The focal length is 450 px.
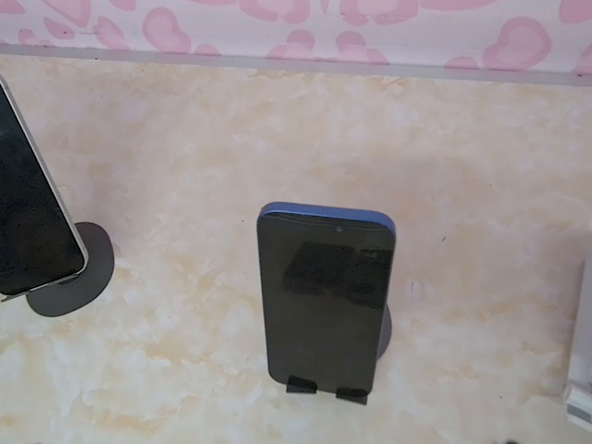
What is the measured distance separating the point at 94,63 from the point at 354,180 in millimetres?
343

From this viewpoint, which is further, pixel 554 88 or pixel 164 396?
pixel 554 88

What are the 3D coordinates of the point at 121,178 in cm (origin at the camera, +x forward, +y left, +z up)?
(43.6, 17.5, 4.1)

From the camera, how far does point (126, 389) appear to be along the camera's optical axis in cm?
34.0

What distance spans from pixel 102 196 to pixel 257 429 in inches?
9.86

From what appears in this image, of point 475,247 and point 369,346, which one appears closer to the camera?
point 369,346

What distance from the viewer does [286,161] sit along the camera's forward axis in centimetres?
42.8

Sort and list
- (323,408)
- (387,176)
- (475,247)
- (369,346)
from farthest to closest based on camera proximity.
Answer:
(387,176) → (475,247) → (323,408) → (369,346)

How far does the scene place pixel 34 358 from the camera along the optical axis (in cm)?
35.7

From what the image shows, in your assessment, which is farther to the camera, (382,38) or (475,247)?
(382,38)

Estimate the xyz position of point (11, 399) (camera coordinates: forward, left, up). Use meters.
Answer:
(0.343, 0.225, -0.131)

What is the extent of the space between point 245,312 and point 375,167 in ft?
0.56

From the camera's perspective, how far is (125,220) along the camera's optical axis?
1.351ft

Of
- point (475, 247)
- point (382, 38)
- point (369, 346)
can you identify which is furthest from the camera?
point (382, 38)

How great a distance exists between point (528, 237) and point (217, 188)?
26.6 cm

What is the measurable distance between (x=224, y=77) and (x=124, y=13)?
0.15m

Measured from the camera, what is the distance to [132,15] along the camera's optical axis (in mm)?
509

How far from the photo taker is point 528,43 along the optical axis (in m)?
0.45

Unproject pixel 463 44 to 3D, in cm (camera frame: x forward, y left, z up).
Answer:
(46.5, -16.7, 16.8)

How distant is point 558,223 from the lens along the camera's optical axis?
14.76 inches

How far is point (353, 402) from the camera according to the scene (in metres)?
0.32

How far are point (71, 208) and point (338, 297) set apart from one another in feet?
0.98

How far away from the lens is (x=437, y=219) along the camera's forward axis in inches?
15.19
